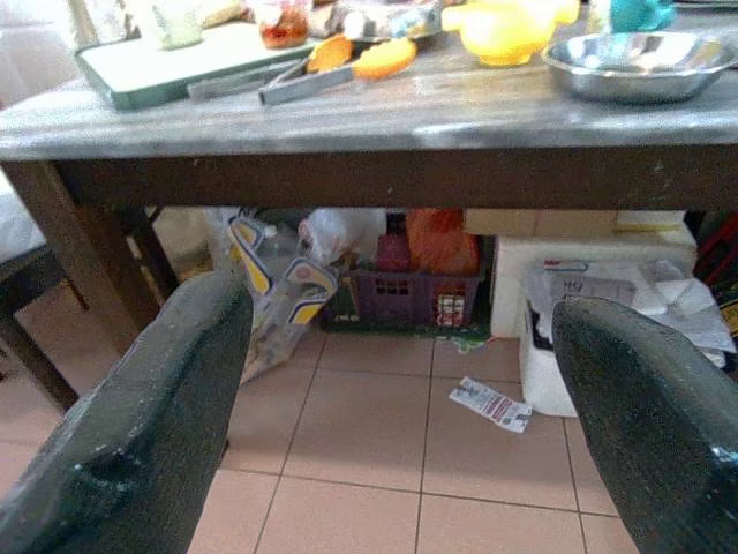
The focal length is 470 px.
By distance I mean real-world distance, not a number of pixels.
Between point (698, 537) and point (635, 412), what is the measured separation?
18 mm

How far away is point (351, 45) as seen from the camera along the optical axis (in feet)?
1.951

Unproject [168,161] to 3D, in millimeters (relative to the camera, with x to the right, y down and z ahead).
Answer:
(-207, -116, 473)

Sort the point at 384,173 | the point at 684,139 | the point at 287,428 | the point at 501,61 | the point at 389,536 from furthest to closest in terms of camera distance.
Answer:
the point at 287,428
the point at 389,536
the point at 501,61
the point at 384,173
the point at 684,139

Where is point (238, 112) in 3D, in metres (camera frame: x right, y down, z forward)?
(-0.139, -0.168, 0.480)

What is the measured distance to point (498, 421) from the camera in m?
0.978

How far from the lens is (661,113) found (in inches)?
14.55

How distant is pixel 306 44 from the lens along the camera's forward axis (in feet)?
2.041

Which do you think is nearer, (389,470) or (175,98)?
(175,98)

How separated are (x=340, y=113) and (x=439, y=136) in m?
0.110

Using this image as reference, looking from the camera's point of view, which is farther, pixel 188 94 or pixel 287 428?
pixel 287 428

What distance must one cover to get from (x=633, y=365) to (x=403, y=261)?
1028mm

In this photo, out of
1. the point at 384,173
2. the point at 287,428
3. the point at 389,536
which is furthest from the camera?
the point at 287,428

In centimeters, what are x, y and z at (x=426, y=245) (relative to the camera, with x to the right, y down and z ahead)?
(12.1, -6.8, 106.3)

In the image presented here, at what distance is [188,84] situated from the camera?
0.546 metres

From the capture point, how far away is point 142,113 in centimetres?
51.9

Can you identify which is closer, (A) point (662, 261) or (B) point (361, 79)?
(B) point (361, 79)

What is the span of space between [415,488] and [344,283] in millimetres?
484

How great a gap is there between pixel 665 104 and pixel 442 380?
0.801 metres

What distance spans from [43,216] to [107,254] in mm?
83

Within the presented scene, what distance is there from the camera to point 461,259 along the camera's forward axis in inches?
42.20

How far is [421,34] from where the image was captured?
59.1cm

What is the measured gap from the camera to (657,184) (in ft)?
1.336
